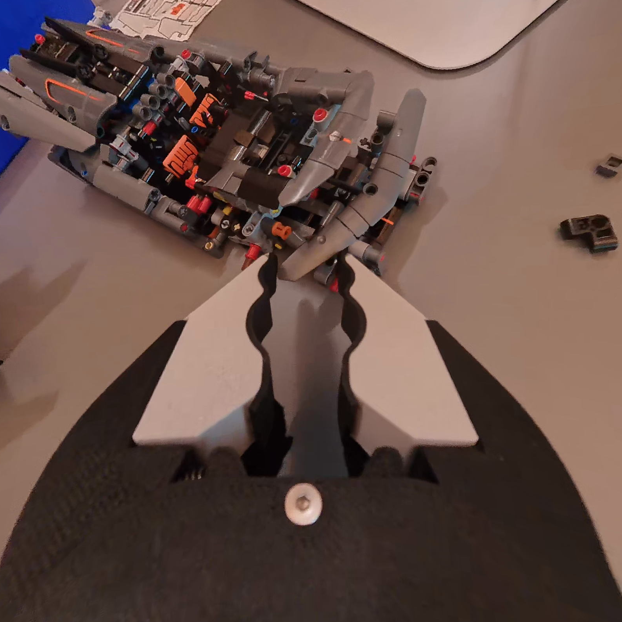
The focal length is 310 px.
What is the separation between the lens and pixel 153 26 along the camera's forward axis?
0.297 metres

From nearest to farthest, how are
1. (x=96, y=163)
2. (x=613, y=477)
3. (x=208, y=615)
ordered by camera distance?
(x=208, y=615), (x=613, y=477), (x=96, y=163)

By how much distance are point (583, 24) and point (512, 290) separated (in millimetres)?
160

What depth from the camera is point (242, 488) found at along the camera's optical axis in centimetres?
5.3

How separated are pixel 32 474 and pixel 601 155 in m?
0.356

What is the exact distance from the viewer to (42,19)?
0.274m

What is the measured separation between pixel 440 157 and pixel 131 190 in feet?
0.585

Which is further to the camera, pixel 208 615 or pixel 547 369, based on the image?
pixel 547 369

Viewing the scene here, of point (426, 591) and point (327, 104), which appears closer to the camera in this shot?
point (426, 591)

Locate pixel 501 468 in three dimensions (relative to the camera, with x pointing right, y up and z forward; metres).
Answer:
(0.035, -0.028, 0.061)

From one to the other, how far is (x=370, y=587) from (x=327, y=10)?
0.320 metres

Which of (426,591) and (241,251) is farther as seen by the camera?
(241,251)

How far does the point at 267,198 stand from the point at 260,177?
0.039ft

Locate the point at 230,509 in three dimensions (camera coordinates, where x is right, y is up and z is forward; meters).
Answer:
(-0.013, -0.030, 0.051)

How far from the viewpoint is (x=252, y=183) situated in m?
0.138

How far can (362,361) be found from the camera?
81mm

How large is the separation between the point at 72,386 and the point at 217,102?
0.203m

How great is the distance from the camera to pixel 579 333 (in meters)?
0.131

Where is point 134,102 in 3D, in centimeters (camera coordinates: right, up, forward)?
(-10.6, 12.5, 17.6)

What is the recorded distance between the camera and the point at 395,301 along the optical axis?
4.04 inches

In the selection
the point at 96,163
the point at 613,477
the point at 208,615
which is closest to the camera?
the point at 208,615

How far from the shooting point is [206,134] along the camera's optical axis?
0.598 feet

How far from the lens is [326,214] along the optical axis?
0.474 ft
